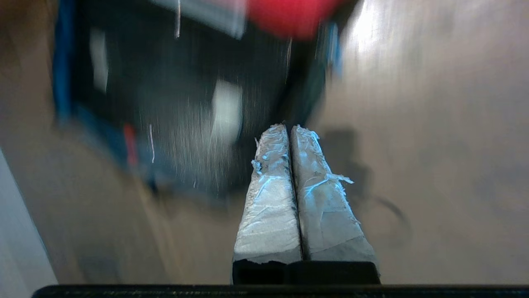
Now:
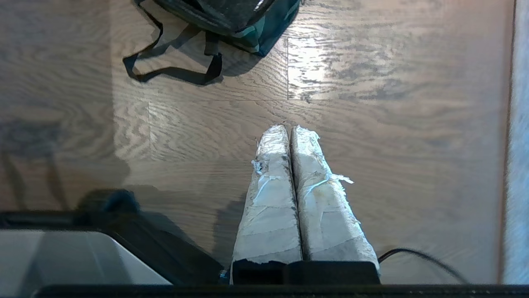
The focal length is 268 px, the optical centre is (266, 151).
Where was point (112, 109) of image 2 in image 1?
[149, 227]
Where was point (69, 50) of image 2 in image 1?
[97, 176]
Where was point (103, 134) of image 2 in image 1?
[149, 250]
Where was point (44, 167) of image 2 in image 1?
[112, 280]
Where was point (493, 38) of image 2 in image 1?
out of view
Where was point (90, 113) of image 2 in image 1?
[132, 232]
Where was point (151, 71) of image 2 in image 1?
[172, 186]
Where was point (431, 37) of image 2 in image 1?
out of view
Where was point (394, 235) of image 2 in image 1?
out of view
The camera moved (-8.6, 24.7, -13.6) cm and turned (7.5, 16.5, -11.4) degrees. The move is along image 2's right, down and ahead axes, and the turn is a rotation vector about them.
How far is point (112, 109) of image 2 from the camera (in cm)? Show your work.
Match in image 1: (149, 227)
Lens distortion: small
Without the rotation = (149, 227) rotated by (-7.5, -16.5, 11.4) degrees = (10, 247)
Shift in y = 247 - 109 = 138 px
Pixels from centre = 247 - 151 = 96 px
Depth = (focal length * move down - pixels from centre * move ahead) / shift = (268 * 24.7 - 96 * (-13.6)) / 138 = (6619.6 - (-1305.6)) / 138 = 7925.2 / 138 = 57.4 cm
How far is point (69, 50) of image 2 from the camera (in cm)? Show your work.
Match in image 1: (97, 176)
Lens distortion: small
Without the rotation = (97, 176) rotated by (-7.5, -16.5, 11.4) degrees = (-50, 171)
Shift in y = 171 - 50 = 121 px
Pixels from centre = 171 - 151 = 20 px
Depth = (focal length * move down - pixels from centre * move ahead) / shift = (268 * 24.7 - 20 * (-13.6)) / 121 = (6619.6 - (-272)) / 121 = 6891.6 / 121 = 57.0 cm
